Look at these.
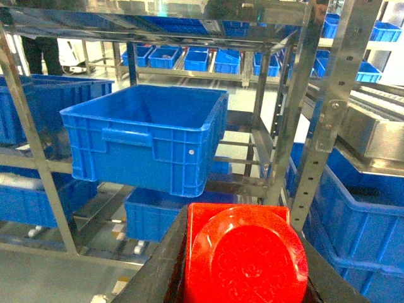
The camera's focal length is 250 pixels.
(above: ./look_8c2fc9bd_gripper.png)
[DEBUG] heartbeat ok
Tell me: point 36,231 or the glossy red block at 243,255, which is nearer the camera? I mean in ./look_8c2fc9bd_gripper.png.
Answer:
the glossy red block at 243,255
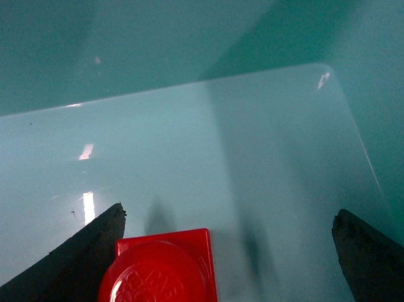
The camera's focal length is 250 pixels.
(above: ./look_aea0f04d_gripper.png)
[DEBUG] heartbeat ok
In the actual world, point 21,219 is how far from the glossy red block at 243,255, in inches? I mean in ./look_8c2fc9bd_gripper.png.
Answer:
My estimate is 49.7 inches.
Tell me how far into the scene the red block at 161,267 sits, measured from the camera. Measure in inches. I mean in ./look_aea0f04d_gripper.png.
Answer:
That's 2.6 inches.
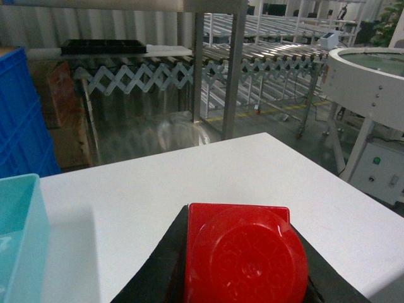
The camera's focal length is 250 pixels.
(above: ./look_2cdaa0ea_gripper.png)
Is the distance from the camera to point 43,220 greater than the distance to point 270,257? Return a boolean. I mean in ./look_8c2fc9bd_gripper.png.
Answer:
true
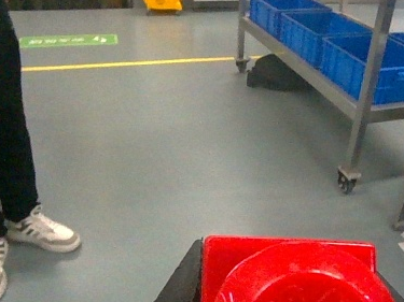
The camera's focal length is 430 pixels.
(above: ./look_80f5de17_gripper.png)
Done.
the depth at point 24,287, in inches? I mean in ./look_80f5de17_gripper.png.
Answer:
Looks like 54.4 inches.
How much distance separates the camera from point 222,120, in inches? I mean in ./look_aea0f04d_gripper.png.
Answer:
The camera is 5.3 inches from point 222,120.
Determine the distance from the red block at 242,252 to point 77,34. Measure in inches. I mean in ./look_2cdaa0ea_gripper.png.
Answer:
Just about 87.7 inches.
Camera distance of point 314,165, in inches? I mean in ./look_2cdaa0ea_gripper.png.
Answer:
It's about 25.8 inches away.
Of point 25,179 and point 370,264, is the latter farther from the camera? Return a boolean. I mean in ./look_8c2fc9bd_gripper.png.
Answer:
false
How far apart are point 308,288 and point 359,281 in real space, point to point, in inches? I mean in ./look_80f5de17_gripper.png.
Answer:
approx 0.3 inches
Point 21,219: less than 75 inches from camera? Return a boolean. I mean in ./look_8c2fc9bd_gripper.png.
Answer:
true
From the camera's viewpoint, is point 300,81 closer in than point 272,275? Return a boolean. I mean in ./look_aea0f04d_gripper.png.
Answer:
false
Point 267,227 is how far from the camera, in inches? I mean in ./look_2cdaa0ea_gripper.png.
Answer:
Looks like 2.5 inches.
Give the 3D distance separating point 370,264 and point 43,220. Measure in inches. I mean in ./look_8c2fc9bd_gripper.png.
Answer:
Around 44.9 inches.
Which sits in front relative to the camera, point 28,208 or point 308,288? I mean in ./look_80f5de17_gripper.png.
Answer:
Closer: point 308,288
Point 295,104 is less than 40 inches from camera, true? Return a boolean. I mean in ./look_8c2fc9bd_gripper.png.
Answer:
true
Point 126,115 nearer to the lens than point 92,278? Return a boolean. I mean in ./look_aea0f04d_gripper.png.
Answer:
false
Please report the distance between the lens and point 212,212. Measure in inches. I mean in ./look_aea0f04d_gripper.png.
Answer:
About 4.7 inches from the camera.
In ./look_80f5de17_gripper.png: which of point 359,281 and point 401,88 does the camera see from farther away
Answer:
Point 401,88 is the farther one.
